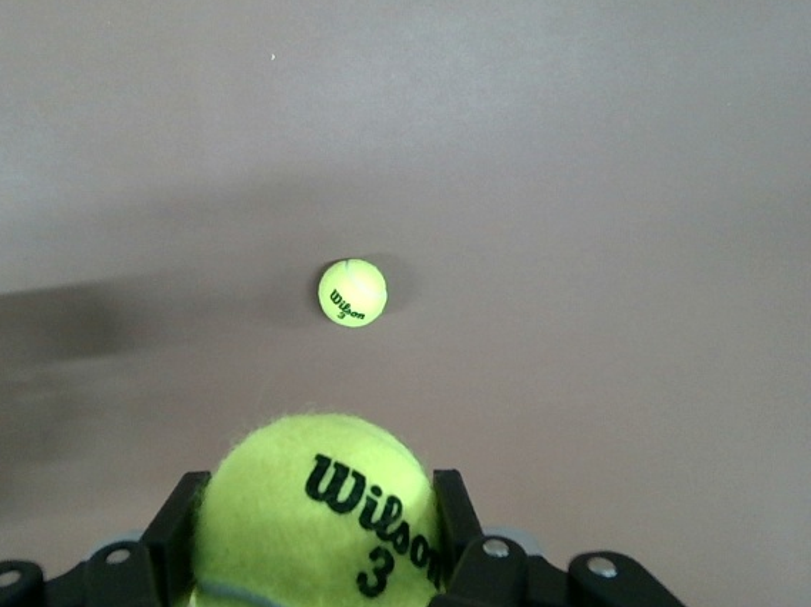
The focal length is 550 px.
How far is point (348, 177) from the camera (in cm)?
55.6
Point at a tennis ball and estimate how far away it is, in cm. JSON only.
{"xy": [318, 537], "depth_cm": 11.4}
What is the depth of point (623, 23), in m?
0.526
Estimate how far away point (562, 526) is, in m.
0.678
